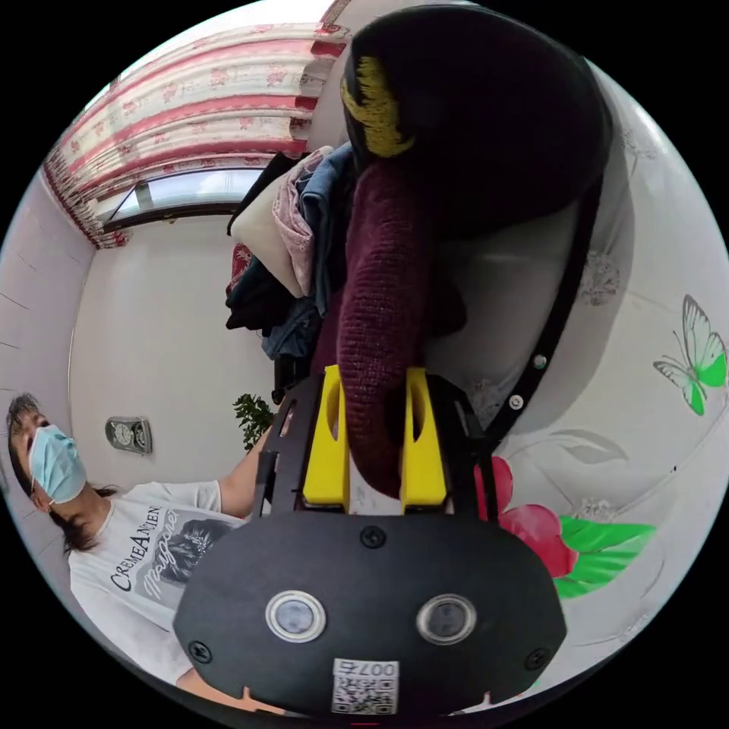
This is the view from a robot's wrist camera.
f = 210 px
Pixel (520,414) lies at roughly 146 mm from the camera.
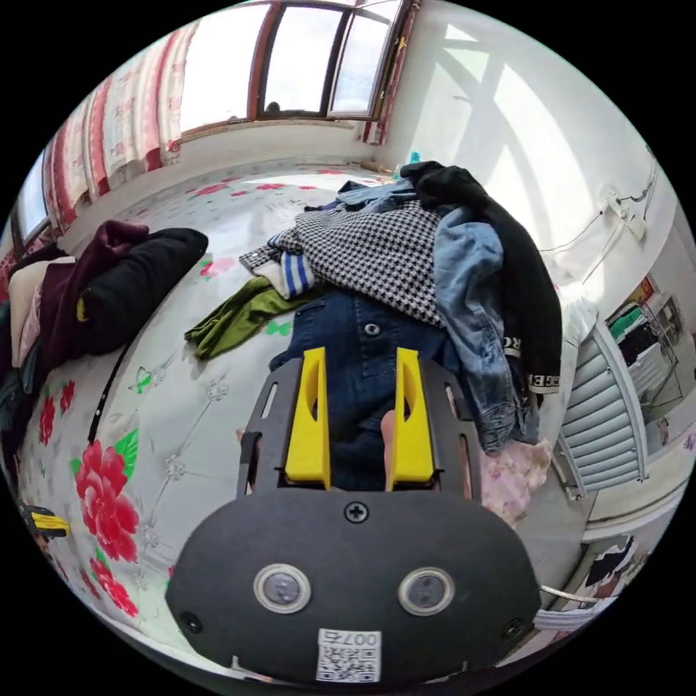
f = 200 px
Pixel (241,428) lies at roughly 216 mm from the camera.
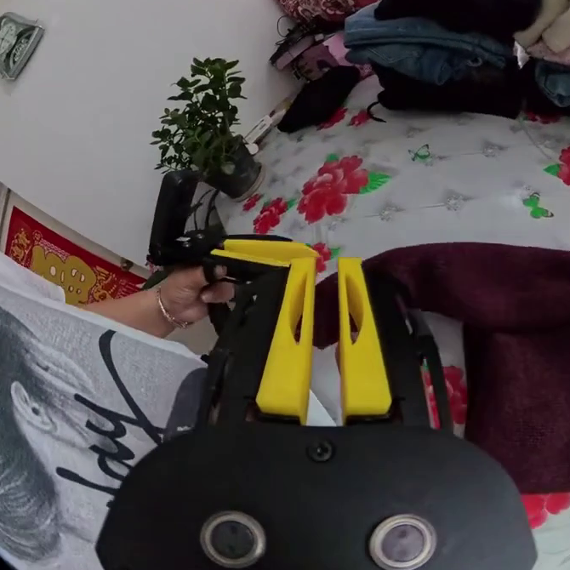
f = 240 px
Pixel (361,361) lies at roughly 70 mm from the camera.
